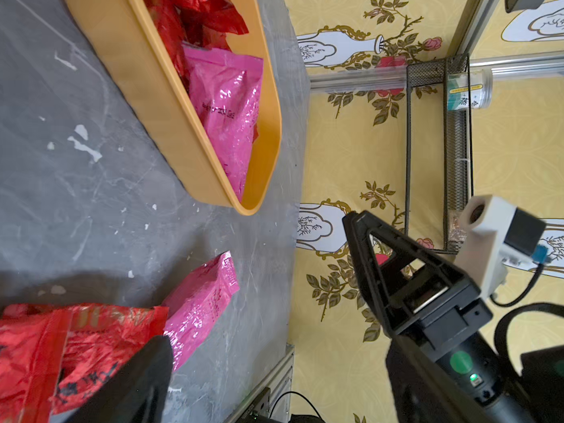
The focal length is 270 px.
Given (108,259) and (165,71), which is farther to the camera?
(108,259)

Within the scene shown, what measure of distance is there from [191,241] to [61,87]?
17.1cm

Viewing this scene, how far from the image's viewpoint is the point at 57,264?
0.543 ft

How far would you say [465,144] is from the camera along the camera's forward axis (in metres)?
0.641

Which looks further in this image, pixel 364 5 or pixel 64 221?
pixel 364 5

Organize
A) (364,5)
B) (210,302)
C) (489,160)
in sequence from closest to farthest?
(210,302), (364,5), (489,160)

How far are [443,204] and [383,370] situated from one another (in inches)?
16.10

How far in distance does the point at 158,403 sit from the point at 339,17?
2.424 ft

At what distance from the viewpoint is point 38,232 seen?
0.505 feet

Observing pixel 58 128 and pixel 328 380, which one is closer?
pixel 58 128

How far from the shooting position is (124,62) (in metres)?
0.167

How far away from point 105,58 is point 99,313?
0.502 ft

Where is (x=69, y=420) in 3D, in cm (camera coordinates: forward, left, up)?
(6.3, 5.0, -4.5)

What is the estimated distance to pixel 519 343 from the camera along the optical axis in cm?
62.7

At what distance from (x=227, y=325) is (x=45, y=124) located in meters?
0.311

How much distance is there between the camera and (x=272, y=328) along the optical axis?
1.918 feet

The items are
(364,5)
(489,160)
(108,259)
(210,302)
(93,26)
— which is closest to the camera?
(93,26)

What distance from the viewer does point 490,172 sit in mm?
689

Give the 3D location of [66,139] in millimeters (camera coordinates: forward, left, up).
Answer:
(164, 136, 43)

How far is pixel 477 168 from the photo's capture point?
0.698 m

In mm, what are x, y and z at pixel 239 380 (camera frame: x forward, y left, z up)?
(438, 68, -250)

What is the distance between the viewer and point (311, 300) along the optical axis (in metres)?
0.768

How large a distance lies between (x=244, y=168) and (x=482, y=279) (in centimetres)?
20.0
